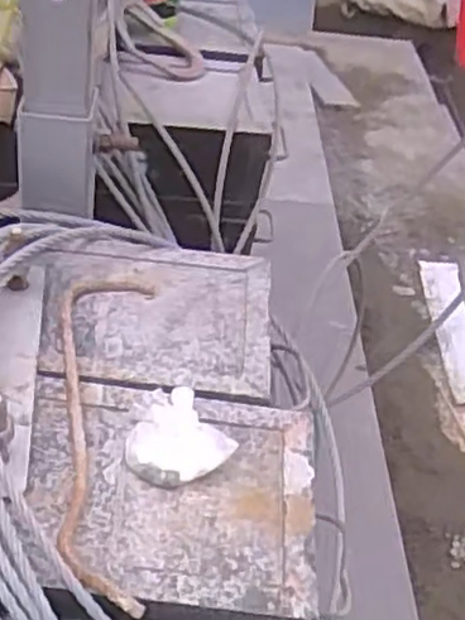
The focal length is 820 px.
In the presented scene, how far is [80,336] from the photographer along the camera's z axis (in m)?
0.765

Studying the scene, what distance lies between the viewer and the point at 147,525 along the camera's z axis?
0.615 metres

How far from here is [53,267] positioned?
84.0 cm

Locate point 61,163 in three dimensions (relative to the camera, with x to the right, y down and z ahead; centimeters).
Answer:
(-18.8, -15.7, 91.3)

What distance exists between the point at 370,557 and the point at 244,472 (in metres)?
1.021

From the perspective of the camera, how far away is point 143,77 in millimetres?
1206

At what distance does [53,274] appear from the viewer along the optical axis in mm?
833

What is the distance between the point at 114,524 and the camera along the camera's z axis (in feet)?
2.006

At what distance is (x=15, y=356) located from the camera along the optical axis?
0.727m

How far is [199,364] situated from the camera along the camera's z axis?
2.492ft

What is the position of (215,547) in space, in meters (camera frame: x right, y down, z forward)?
(-0.013, 0.181, 0.609)

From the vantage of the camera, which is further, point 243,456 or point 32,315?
point 32,315

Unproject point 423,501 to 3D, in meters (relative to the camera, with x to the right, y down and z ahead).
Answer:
(0.430, 0.437, 1.856)

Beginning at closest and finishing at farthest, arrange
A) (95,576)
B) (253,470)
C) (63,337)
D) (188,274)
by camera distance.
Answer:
(95,576), (253,470), (63,337), (188,274)

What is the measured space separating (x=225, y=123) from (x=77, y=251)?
34.7 cm

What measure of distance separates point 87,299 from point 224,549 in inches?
11.96

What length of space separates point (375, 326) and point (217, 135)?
49.26 inches

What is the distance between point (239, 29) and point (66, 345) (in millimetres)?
813

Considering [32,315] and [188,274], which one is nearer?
[32,315]

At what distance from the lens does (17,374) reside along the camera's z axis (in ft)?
2.322

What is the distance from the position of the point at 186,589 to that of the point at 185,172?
686 millimetres

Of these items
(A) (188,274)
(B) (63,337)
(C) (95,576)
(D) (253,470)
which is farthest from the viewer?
(A) (188,274)

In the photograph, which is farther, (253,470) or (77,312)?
(77,312)
